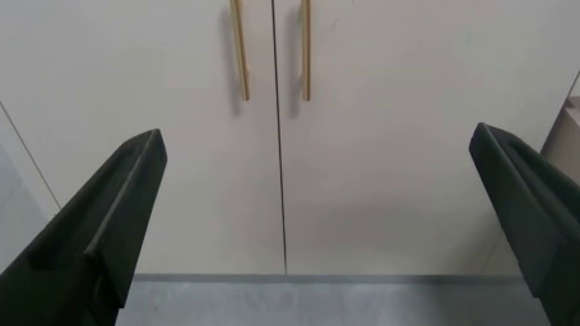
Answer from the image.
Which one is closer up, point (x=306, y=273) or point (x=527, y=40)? Point (x=527, y=40).
